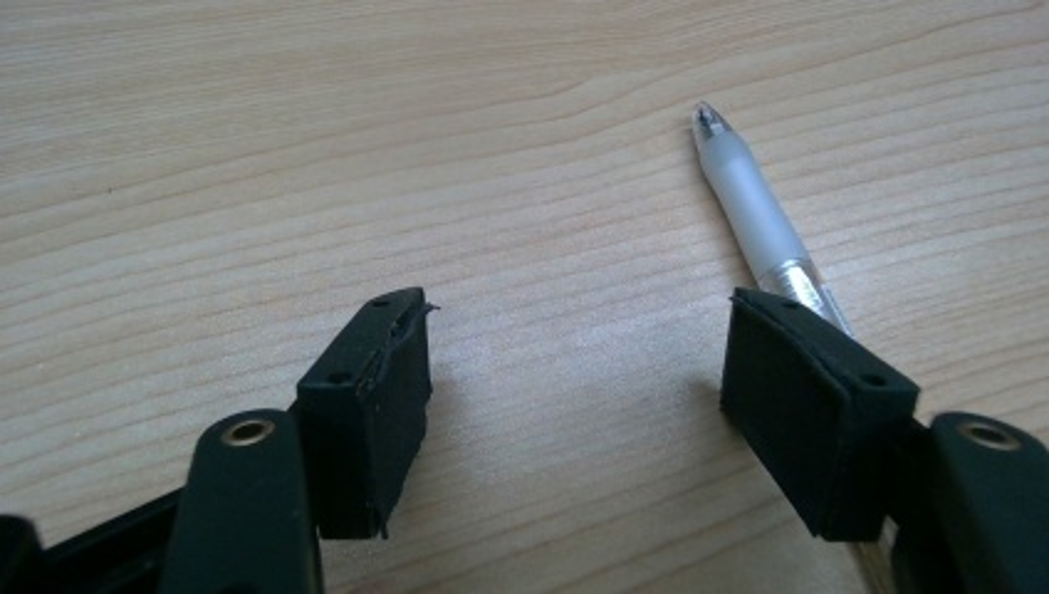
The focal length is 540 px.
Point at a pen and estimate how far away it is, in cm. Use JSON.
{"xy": [778, 256], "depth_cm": 11.3}
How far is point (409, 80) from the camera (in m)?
0.154
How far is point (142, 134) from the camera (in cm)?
14.3
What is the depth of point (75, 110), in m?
0.148
